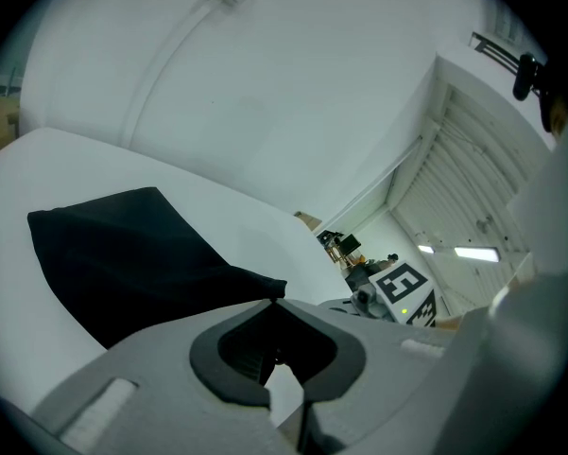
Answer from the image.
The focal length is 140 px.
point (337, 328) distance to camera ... 6.3 cm.
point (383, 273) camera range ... 18.0 cm.
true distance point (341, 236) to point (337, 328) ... 383.6 cm.
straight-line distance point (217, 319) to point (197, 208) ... 32.3 cm.
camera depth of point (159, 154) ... 32.5 cm.
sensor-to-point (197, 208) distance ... 32.0 cm.
